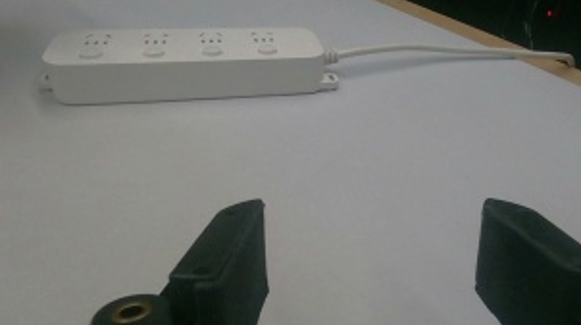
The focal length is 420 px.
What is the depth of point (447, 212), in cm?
24.5
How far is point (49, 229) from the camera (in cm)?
20.7
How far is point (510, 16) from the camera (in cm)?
190.7
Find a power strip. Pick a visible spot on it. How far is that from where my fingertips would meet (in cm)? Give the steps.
Where the fingertips would meet: pixel (361, 227), depth ≈ 11.2 cm
Power strip: pixel (108, 64), depth ≈ 28.8 cm
Ahead = object depth − fingertip depth = 28.8 − 11.2 = 17.6 cm
Right of the fingertips ≈ -16.1 cm
Down from the fingertips ≈ -10.3 cm
Total distance = √(ahead² + right² + down²) = √(17.6² + (-16.1)² + (-10.3)²) = 26.0 cm
